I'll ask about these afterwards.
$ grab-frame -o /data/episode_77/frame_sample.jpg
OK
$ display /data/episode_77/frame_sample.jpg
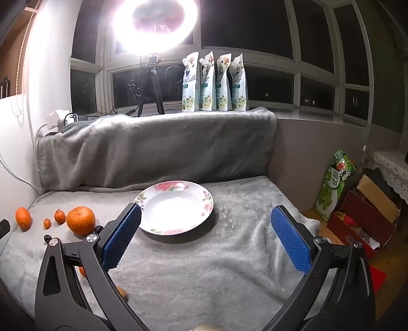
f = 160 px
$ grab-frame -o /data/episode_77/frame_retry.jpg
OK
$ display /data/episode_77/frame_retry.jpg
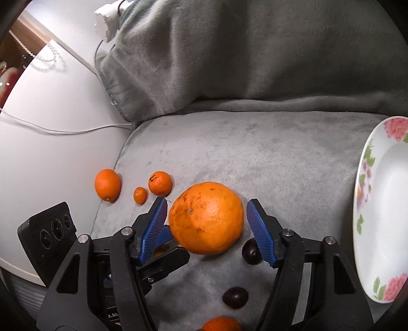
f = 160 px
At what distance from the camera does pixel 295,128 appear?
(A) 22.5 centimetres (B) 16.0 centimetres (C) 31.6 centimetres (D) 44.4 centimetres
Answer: (B) 16.0 centimetres
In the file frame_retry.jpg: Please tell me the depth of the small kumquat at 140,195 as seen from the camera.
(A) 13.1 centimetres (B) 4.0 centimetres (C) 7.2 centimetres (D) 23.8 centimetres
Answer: (D) 23.8 centimetres
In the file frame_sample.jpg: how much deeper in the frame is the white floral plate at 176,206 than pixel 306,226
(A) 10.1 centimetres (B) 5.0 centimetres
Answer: (A) 10.1 centimetres
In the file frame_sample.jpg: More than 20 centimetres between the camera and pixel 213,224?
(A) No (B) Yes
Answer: (B) Yes
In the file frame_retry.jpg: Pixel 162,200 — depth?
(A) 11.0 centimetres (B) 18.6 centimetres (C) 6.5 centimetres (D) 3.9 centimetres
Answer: (A) 11.0 centimetres
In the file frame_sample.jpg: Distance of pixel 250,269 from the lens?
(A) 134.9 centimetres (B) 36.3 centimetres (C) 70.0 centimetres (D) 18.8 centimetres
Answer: (D) 18.8 centimetres
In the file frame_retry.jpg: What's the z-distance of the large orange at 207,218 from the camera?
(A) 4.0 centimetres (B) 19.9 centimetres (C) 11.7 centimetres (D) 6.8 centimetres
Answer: (C) 11.7 centimetres
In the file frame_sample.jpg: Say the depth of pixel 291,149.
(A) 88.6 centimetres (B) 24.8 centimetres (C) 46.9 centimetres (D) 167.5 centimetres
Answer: (C) 46.9 centimetres
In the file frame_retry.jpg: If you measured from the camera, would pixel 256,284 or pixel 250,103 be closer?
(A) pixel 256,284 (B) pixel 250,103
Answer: (A) pixel 256,284
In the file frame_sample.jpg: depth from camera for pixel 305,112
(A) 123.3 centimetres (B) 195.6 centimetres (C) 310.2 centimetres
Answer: (A) 123.3 centimetres
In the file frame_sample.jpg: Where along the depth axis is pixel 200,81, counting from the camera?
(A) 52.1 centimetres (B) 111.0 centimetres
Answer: (A) 52.1 centimetres
